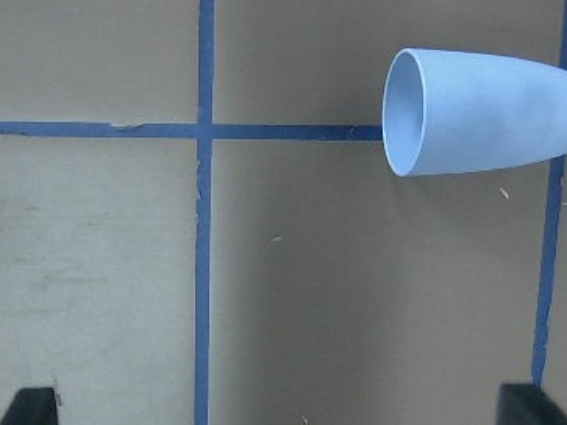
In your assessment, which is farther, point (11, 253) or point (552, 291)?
point (552, 291)

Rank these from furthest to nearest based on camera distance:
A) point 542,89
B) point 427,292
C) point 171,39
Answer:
point 427,292
point 171,39
point 542,89

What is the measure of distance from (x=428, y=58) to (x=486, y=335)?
20.5 cm

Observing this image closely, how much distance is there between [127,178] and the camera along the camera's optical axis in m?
0.49

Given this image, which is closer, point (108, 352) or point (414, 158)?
point (414, 158)

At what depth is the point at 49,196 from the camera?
48.6cm

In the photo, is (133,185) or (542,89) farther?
(133,185)

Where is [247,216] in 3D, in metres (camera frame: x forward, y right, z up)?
(0.499, -0.025, -0.003)

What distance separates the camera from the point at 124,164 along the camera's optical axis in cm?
48.7

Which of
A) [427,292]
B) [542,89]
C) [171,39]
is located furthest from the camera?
[427,292]

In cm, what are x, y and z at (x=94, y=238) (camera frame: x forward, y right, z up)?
(49.3, -12.9, -1.8)

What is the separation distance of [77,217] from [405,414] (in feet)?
0.89

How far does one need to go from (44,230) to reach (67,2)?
0.500ft

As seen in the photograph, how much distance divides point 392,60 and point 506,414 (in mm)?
378

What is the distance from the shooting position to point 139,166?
0.49m

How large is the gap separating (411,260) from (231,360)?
0.14 meters

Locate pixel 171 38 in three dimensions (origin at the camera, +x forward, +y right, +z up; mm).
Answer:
(477, -74, 114)

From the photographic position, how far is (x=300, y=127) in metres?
0.49

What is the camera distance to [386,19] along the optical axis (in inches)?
19.18

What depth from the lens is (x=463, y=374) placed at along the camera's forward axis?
528 millimetres

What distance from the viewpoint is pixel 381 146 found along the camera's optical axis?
1.638ft

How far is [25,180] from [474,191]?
11.97 inches

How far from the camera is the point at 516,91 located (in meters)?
0.43
